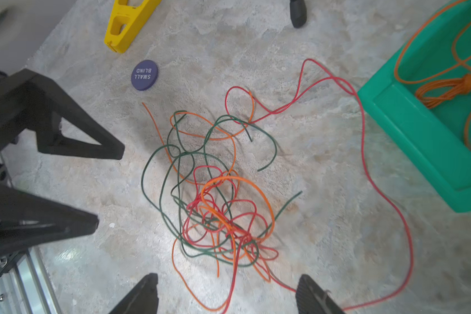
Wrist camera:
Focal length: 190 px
Q: If one sentence says the yellow wedge at x=127, y=22 is not left of centre and another says the yellow wedge at x=127, y=22 is not right of centre, which sentence is wrong, the first or the second?
Options: the first | the second
A: the first
Q: If the gripper and the purple disc at x=144, y=75 were listed in the camera's left-to-right order, would the purple disc at x=144, y=75 come first?
Options: yes | no
A: yes
